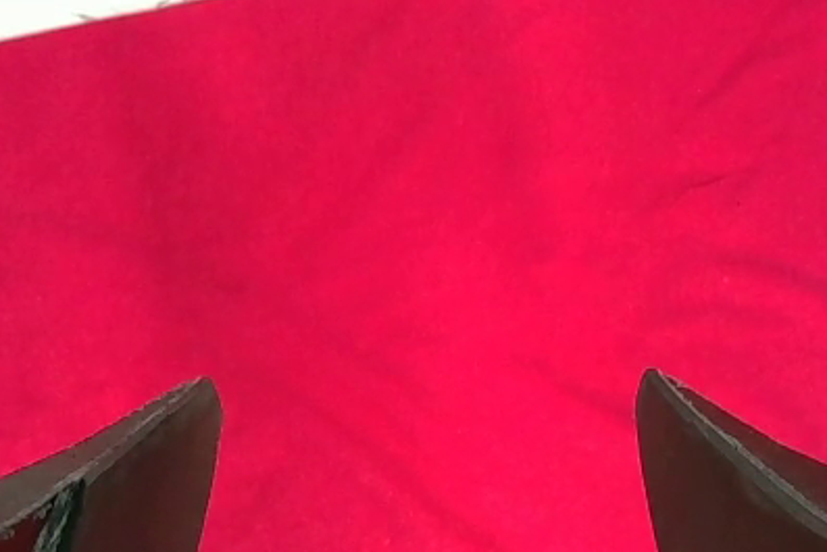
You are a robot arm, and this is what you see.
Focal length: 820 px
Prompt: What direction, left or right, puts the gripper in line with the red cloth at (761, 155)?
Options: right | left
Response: right

